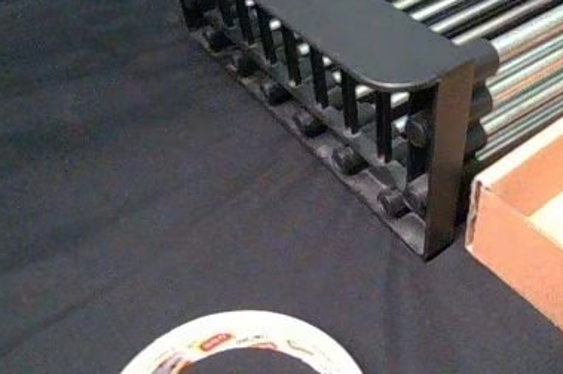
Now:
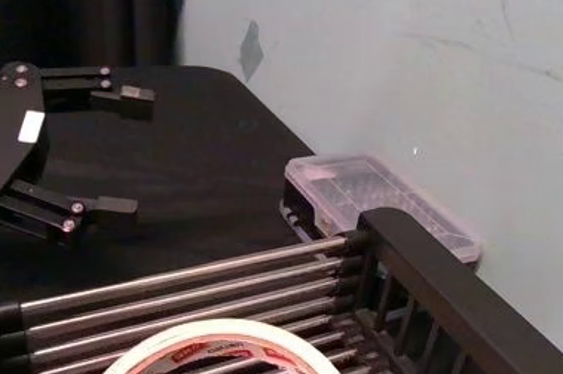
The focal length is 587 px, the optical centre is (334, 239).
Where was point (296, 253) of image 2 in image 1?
out of view
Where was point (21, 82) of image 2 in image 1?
out of view
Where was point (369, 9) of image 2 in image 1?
out of view
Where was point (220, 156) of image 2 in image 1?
out of view
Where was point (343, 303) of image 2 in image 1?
out of view
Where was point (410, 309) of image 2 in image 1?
out of view
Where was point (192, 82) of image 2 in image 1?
out of view
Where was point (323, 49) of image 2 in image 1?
out of view
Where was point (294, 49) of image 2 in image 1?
out of view
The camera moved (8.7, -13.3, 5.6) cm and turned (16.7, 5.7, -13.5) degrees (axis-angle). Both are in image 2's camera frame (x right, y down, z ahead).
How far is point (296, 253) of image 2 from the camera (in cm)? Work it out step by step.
In image 1: out of view, so can't triangulate
Estimated depth ≈ 33.7 cm
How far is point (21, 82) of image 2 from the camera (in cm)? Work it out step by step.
In image 1: out of view, so can't triangulate
Estimated depth ≈ 30.4 cm
